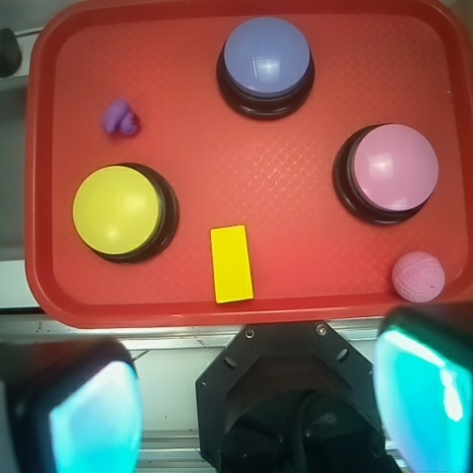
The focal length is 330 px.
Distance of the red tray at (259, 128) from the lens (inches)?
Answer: 11.1 in
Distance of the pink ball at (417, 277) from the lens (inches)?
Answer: 9.7 in
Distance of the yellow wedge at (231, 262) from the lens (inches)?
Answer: 10.3 in
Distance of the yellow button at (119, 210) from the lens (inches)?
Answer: 9.6 in
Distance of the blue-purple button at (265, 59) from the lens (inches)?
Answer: 9.9 in
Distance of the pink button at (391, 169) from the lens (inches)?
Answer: 9.8 in
